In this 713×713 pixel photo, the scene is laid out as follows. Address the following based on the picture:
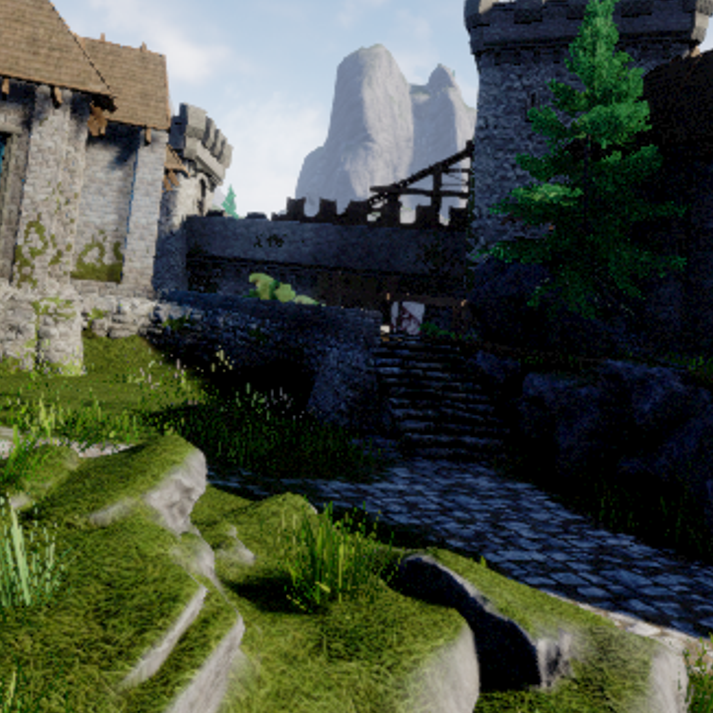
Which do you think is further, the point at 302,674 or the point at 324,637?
the point at 324,637

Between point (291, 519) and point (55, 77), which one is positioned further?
point (55, 77)

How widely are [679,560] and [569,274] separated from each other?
33.4 ft

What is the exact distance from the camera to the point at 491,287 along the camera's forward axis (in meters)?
20.5

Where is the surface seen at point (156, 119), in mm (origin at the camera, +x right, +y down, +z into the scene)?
(-6674, -7931, 21772)

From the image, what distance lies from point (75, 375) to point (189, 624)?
1545cm

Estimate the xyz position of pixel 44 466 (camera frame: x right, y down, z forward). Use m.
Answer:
(-2.96, 1.03, 6.52)

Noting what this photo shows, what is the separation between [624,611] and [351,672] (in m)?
3.87

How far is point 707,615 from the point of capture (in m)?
8.18

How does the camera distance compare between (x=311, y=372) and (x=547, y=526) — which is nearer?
(x=547, y=526)

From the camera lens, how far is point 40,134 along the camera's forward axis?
17.4m

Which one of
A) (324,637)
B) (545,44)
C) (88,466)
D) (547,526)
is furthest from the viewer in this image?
(545,44)

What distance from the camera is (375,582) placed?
6493 mm

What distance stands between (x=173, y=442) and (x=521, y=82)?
118 feet

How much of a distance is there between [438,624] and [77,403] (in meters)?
11.2

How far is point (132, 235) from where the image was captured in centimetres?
2198

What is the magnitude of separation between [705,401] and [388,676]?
900 cm

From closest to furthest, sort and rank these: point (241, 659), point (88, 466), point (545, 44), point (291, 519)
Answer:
point (241, 659)
point (88, 466)
point (291, 519)
point (545, 44)

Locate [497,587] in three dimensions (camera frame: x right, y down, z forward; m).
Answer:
(1.08, 1.80, 6.45)

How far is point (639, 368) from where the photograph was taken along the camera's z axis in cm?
1279

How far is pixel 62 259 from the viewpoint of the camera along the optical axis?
18.4m

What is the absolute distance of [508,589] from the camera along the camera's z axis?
6.53m

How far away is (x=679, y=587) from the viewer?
29.2 feet
